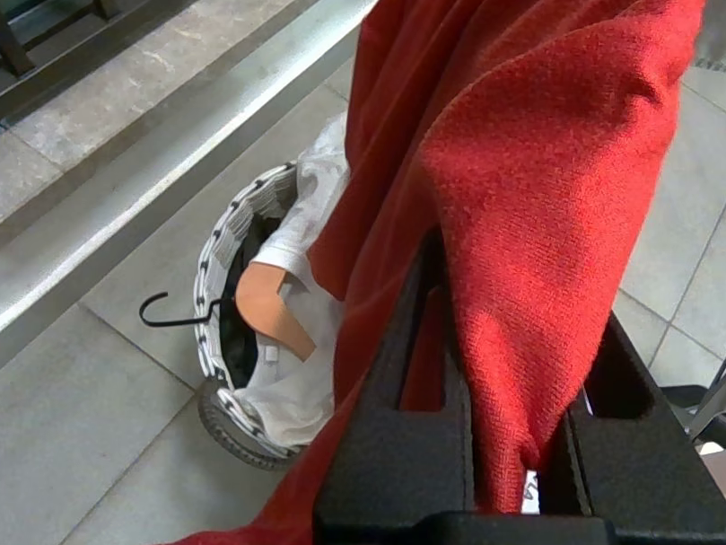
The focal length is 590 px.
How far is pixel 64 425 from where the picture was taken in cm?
90.9

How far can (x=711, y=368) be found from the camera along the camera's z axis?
107.2 centimetres

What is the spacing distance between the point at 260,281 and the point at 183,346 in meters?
0.36

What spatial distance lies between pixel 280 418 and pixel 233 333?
0.410 ft

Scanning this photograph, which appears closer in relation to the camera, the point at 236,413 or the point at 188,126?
the point at 236,413

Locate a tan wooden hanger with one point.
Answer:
[270,308]

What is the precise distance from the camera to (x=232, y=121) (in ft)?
3.38

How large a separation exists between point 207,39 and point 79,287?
0.42 metres

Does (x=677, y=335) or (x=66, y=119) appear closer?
(x=66, y=119)

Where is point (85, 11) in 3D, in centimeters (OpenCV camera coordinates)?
(-35.4, -33.9, 80.2)

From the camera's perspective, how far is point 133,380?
94.3cm

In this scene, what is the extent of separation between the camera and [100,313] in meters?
0.98

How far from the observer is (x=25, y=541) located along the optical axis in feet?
2.79

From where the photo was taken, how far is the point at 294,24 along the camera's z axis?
984mm

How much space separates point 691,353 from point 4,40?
1.19 meters

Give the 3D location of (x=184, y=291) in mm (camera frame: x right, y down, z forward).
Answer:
(-291, 31, 1016)

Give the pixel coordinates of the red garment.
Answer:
[530,160]

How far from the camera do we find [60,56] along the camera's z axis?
769 mm

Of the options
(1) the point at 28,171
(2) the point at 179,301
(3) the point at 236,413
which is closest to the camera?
(3) the point at 236,413
